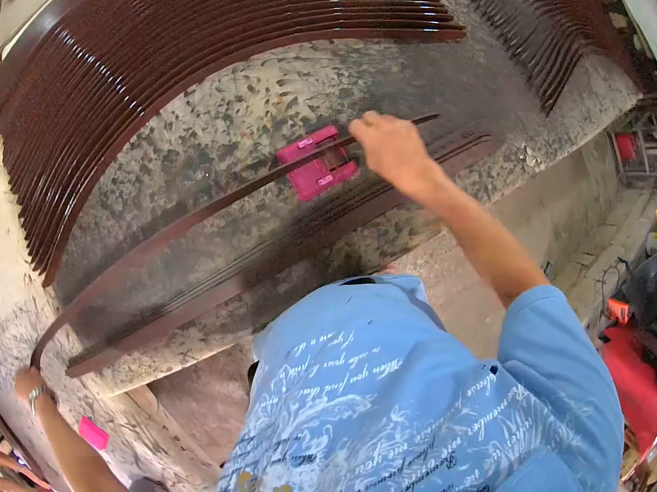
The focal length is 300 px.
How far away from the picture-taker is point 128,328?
1.652 ft

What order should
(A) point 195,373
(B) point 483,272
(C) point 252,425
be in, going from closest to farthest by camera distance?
1. (C) point 252,425
2. (B) point 483,272
3. (A) point 195,373

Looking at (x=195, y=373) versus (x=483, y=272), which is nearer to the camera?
(x=483, y=272)

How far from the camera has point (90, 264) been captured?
47.8 cm

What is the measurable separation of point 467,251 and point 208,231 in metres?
0.433

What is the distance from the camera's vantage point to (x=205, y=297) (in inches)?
20.50

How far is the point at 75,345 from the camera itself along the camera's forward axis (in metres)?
0.490

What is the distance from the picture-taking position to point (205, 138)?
489 mm

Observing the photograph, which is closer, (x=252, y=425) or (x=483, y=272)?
(x=252, y=425)

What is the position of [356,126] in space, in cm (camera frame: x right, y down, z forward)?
(4.5, -17.6, 40.8)

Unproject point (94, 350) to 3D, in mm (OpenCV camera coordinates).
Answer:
(-550, 252, 503)

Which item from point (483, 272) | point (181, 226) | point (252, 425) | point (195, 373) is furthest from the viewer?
point (195, 373)

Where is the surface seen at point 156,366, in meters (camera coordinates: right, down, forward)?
(-0.365, 0.262, 0.518)

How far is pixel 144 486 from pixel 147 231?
832 millimetres

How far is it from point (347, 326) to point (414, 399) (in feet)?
0.435

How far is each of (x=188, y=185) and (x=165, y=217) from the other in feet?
0.254

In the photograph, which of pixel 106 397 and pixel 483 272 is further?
pixel 106 397

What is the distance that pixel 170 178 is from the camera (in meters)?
0.488

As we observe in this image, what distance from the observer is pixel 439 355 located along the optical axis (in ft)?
0.837

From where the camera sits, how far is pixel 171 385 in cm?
132.0

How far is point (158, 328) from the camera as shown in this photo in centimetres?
51.1

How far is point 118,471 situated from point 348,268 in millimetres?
950

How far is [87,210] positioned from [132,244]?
0.146 metres
